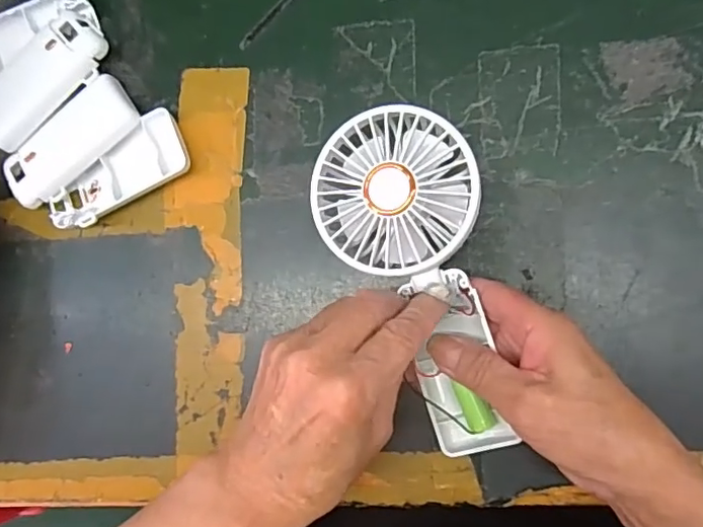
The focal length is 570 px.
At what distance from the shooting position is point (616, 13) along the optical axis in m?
0.320

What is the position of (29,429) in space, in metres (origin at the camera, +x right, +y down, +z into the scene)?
(-0.210, 0.108, 0.372)

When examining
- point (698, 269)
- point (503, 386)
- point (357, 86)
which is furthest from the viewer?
point (357, 86)

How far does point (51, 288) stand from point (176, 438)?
13.0 cm

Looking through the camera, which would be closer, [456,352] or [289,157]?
[456,352]

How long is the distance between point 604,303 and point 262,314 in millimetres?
198

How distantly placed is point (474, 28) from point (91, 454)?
355mm

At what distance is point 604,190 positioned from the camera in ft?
1.049

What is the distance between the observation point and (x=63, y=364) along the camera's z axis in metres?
0.372

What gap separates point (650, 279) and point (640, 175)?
5.8 centimetres

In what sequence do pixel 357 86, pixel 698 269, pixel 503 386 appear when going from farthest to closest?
pixel 357 86 > pixel 698 269 > pixel 503 386

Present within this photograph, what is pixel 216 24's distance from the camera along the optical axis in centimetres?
35.9

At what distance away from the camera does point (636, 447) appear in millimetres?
245

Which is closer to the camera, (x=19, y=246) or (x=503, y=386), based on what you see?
(x=503, y=386)

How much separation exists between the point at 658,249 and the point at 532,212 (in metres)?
0.070

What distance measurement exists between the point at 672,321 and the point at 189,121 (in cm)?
30.7

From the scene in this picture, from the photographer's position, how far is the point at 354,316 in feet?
0.848

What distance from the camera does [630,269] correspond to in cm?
31.5

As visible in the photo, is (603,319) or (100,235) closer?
(603,319)

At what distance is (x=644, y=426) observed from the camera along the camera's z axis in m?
0.249

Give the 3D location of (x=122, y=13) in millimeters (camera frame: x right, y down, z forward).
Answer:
(-149, -162, 368)

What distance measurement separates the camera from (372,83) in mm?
344

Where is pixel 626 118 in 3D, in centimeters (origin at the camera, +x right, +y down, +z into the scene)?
(15.4, -8.2, 31.9)
